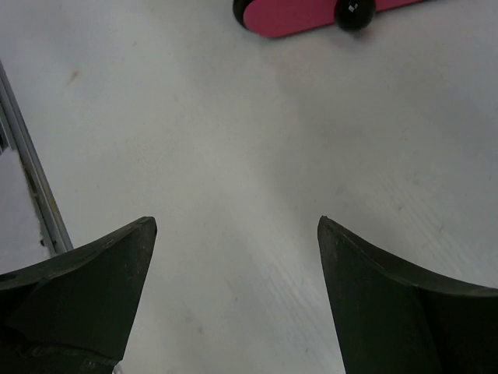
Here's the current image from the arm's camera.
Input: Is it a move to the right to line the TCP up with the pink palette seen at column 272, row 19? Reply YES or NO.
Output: YES
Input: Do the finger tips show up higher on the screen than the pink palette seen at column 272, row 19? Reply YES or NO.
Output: NO
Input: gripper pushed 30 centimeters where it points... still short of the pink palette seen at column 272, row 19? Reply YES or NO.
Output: NO
